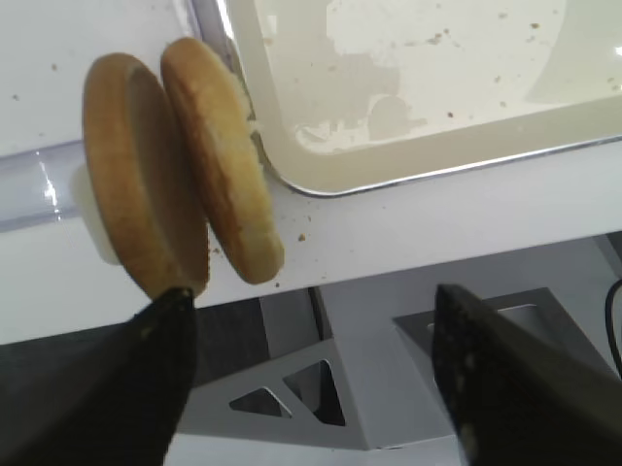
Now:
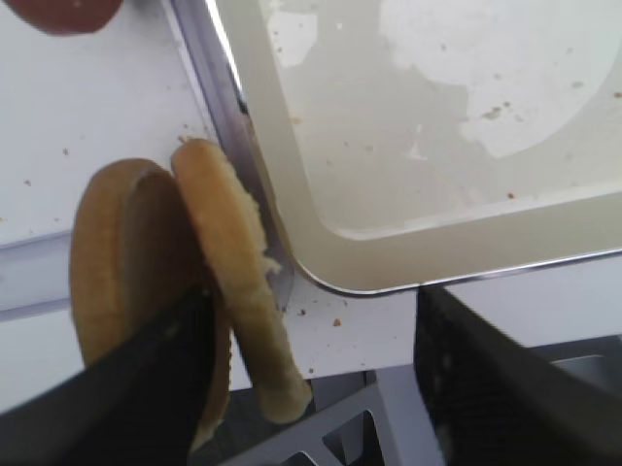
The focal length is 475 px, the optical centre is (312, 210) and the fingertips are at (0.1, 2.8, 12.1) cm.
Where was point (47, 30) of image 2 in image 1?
out of view
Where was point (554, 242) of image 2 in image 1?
[486, 149]
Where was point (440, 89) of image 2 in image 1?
[392, 15]
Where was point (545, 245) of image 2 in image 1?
[479, 151]
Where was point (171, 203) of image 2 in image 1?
[158, 104]
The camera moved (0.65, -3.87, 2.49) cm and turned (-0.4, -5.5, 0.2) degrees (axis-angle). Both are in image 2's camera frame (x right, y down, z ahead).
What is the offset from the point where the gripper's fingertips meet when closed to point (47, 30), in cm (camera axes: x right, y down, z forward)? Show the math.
Same point in image 1: out of view, so can't triangulate
Depth by eye ≈ 11.9 cm
Right of the camera = (x - centre x) × depth / focal length = (47 - 312) × 11.9 / 475 = -6.6 cm
Down from the camera = (y - centre y) × depth / focal length = (30 - 210) × 11.9 / 475 = -4.5 cm
From the fingertips = (right, down, depth) - fingertips = (-6.6, -4.5, 11.9) - (0.1, 2.8, 12.1) = (-6.7, -7.3, -0.2) cm
Between the fingers? no
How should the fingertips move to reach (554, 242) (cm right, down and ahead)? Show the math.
Same point in image 1: (486, 149)
Lens distortion: small
Corrected for the turn = (486, 149) rotated by (0.4, 5.5, -0.2) degrees = (540, 142)
Parallax in y = 142 - 242 = -100 px
Pixels from centre = 142 - 210 = -68 px
Depth = (focal length × move down - pixels from centre × move ahead) / parallax = (475 × (-3.87) - (-68) × 2.49) / (-100) = (-1838.25 - (-169.32)) / (-100) = -1668.93 / (-100) = 16.7 cm
Right of the camera = (x - centre x) × depth / focal length = (554 - 312) × 16.7 / 475 = 8.5 cm
Down from the camera = (y - centre y) × depth / focal length = (242 - 210) × 16.7 / 475 = 1.1 cm
From the fingertips = (right, down, depth) - fingertips = (8.5, 1.1, 16.7) - (0.1, 2.8, 12.1) = (8.4, -1.7, 4.6) cm
Between the fingers? no
